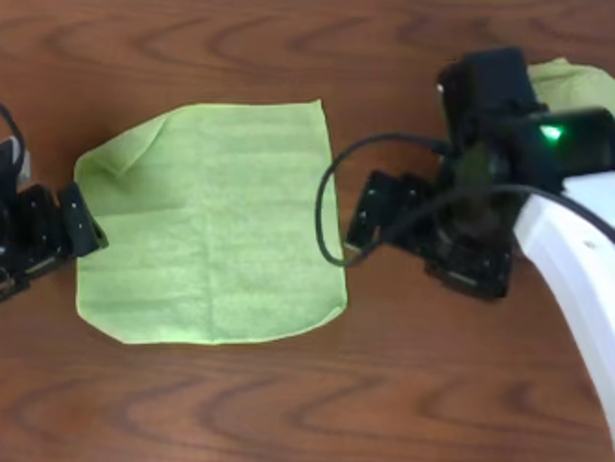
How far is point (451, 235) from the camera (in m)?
0.64
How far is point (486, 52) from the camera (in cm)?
58.8
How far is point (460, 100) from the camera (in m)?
0.61
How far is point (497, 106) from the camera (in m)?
0.58
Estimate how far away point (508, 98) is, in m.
0.58
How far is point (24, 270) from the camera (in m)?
0.70
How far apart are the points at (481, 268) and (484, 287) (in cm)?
1.6
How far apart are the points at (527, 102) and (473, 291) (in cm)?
17.6
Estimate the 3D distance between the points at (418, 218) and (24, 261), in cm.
32.4
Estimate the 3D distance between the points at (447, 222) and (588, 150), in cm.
14.3
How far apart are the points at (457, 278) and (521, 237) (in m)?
0.16
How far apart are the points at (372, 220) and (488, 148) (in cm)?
18.0
